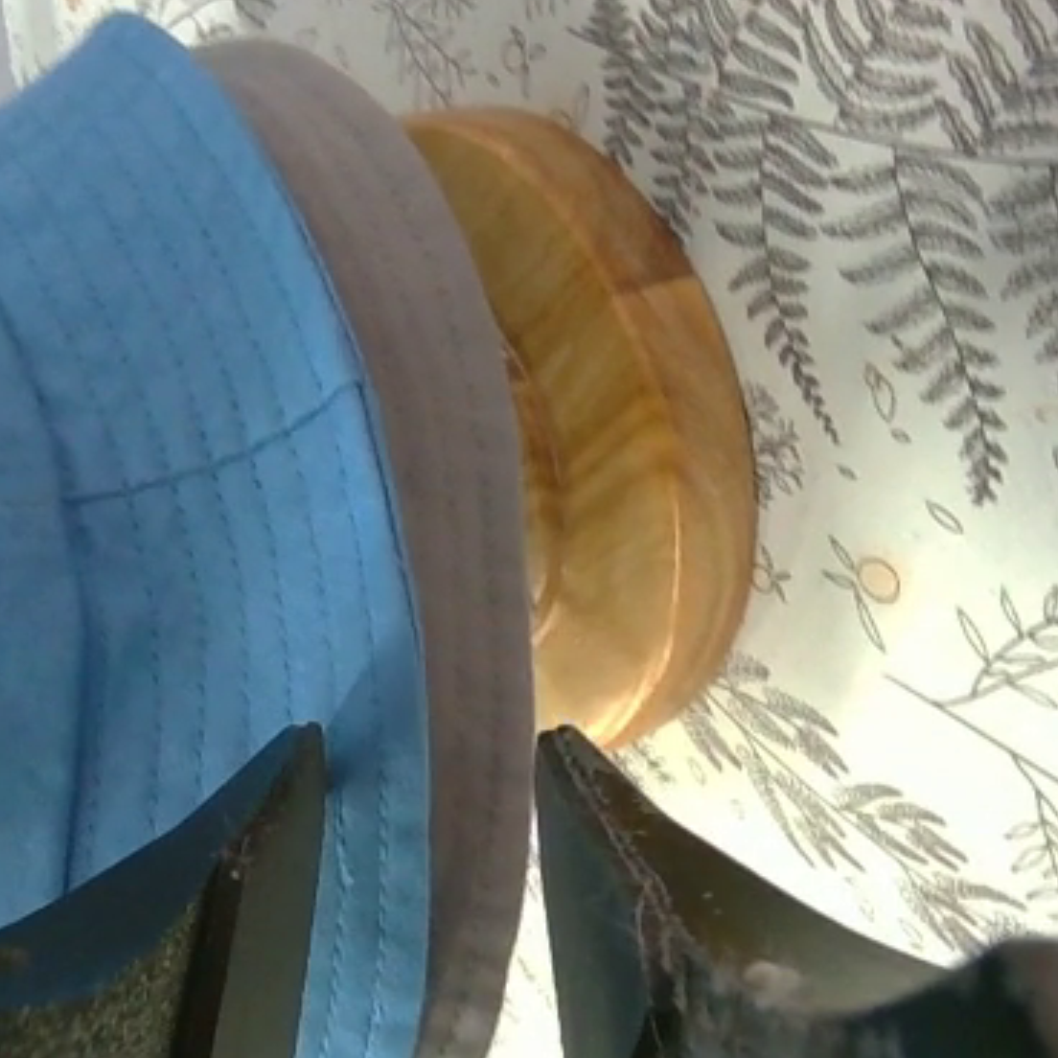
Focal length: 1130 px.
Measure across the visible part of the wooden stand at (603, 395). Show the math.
Real size ≈ 12.4 cm
Edge pixels: (542, 119), (674, 714)
Size in the image = √((674 − 542)² + (714 − 119)²) = 609 px
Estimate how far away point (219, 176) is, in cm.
15.2
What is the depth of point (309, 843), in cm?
12.7
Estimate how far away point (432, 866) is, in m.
0.149
